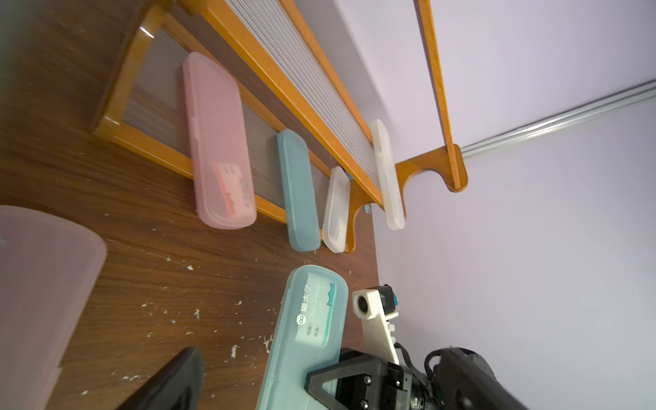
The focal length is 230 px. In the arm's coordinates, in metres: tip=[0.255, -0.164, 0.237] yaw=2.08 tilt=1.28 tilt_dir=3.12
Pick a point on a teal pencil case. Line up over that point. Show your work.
Teal pencil case: at (304, 234)
Where the gripper would land: (105, 357)
Offset right in the picture ~ 0.202 m
Offset up in the picture ~ 0.178 m
Picture right, in the arm's axes = (cos(yaw), sin(yaw)) = (cos(2.08), sin(2.08)) = (-0.487, 0.873)
Picture up, in the arm's axes = (-sin(yaw), cos(yaw)) = (-0.873, -0.487)
Move = offset right * picture right + offset up * picture up = 0.202 * (-0.487, 0.873) + 0.178 * (-0.873, -0.487) = (-0.254, 0.090) m
Goal = tip + move = (0.255, -0.164) + (-0.254, 0.090) = (0.001, -0.074) m
Distance to move = sqrt((-0.254)**2 + 0.090**2) = 0.269 m
Lined up before moving (within 0.02 m)? 0.269 >= 0.02, so no
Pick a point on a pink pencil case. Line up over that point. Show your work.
Pink pencil case: at (215, 115)
Where the gripper would land: (105, 357)
Offset right in the picture ~ 0.005 m
Offset up in the picture ~ 0.259 m
Picture right, in the arm's axes = (cos(yaw), sin(yaw)) = (cos(2.08), sin(2.08)) = (-0.487, 0.873)
Picture up, in the arm's axes = (-sin(yaw), cos(yaw)) = (-0.873, -0.487)
Move = offset right * picture right + offset up * picture up = 0.005 * (-0.487, 0.873) + 0.259 * (-0.873, -0.487) = (-0.229, -0.122) m
Goal = tip + move = (0.255, -0.164) + (-0.229, -0.122) = (0.026, -0.286) m
Distance to move = sqrt((-0.229)**2 + (-0.122)**2) = 0.259 m
Lined up before moving (within 0.02 m)? 0.259 >= 0.02, so no
